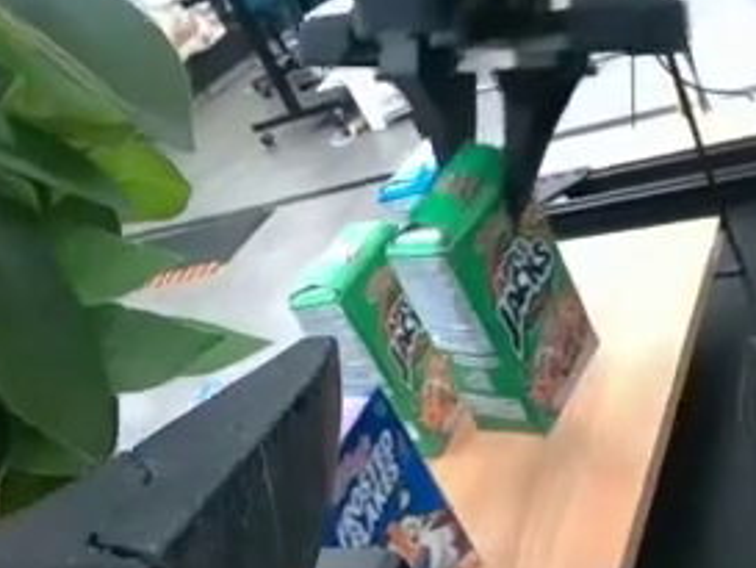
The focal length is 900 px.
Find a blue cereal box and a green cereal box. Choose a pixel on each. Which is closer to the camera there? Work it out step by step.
Blue cereal box: at (389, 505), depth ≈ 37.6 cm
Green cereal box: at (474, 261), depth ≈ 42.3 cm
Compare the depths: 37.6 < 42.3
Answer: blue cereal box
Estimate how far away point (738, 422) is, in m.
0.508
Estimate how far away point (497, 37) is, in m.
0.404
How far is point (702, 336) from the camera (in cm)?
58.9
